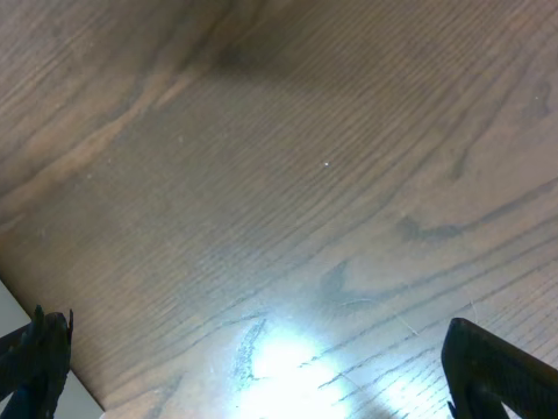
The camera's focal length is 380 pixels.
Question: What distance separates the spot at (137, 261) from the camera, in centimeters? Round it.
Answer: 30 centimeters

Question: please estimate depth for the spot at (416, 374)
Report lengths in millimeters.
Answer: 295 millimeters

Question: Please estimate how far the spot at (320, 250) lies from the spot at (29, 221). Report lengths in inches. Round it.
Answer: 9 inches

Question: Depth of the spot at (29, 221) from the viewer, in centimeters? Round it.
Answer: 30 centimeters

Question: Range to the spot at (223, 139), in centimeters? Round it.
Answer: 29 centimeters

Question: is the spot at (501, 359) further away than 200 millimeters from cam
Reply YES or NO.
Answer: NO

